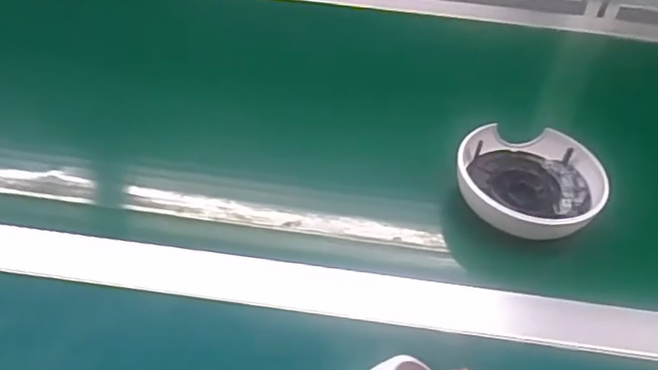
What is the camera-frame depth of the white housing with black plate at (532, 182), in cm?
49.7
